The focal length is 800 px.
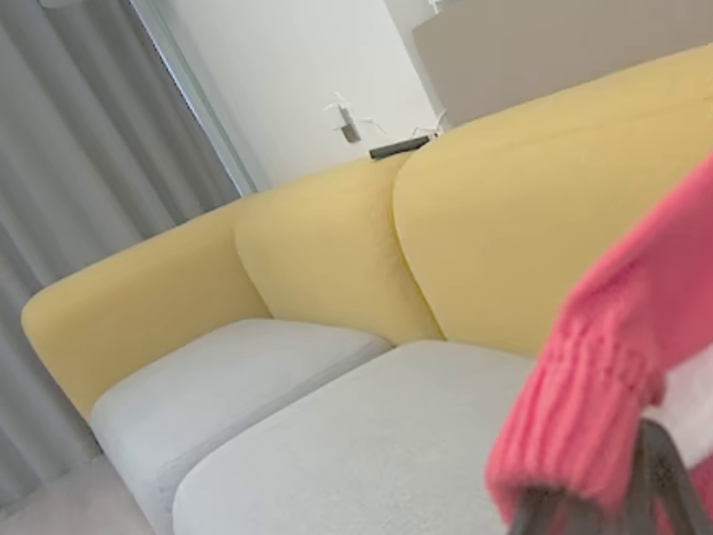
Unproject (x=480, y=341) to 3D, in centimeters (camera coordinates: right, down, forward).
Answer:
(22.5, 13.4, 148.5)

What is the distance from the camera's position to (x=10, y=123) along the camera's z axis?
135.51 inches

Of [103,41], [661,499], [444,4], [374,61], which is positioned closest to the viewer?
[661,499]

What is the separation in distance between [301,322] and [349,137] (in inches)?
20.96

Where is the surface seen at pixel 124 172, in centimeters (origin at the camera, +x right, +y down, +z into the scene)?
(-85.2, -35.2, 356.0)

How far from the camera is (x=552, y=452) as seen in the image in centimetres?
8.5

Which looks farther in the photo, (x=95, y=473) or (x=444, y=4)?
(x=95, y=473)

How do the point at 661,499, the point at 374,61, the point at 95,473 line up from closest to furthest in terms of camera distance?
1. the point at 661,499
2. the point at 374,61
3. the point at 95,473

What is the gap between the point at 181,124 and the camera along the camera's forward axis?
11.923 ft

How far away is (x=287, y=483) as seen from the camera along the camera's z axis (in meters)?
1.133

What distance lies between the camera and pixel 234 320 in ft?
8.956

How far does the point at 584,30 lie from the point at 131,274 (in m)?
1.770

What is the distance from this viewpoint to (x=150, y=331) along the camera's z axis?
8.928 feet

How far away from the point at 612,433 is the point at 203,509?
1.265 m

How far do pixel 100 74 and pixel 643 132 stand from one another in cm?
298.4

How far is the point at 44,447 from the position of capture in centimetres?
342.0

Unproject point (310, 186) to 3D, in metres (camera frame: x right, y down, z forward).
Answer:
(-0.094, -0.189, 2.073)

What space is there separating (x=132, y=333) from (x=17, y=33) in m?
1.376

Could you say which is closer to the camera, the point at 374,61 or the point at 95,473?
the point at 374,61

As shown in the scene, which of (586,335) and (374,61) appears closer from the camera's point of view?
(586,335)

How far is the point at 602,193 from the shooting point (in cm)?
97.0

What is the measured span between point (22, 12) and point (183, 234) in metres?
1.212

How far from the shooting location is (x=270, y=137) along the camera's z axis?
9.696ft
